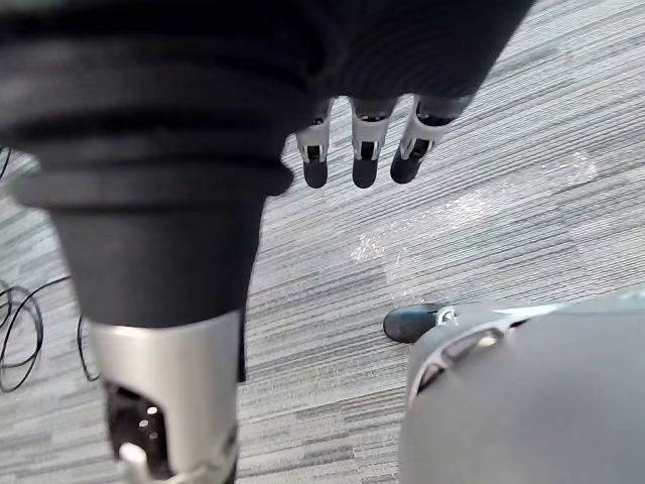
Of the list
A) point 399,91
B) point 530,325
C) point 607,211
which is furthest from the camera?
point 607,211

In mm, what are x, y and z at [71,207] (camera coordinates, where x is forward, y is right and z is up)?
(60, -48, 9)

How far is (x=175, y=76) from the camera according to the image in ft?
0.171

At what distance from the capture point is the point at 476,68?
6.8cm

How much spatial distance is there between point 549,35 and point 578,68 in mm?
87

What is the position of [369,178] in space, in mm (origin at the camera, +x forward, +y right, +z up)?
(195, 36, 48)

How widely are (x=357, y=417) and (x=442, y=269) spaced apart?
310mm

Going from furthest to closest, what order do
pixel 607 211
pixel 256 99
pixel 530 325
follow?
1. pixel 607 211
2. pixel 530 325
3. pixel 256 99

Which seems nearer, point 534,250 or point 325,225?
point 534,250

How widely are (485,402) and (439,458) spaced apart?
3.8cm

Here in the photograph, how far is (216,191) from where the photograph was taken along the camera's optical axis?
0.064 m

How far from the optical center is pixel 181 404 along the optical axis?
0.078 m

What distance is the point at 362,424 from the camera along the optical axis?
0.547 meters

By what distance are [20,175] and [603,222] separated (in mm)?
684

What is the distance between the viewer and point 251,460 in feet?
1.967

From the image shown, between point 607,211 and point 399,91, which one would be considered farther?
point 607,211

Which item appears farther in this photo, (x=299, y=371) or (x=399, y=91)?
(x=299, y=371)

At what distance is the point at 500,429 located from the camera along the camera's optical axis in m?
0.148

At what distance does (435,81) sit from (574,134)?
0.641 meters

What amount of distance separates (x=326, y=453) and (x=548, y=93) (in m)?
0.771

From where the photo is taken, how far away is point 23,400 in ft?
2.744

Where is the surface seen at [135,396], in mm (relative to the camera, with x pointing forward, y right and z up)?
(75, -44, -35)

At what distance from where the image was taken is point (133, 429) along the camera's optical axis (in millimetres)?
77
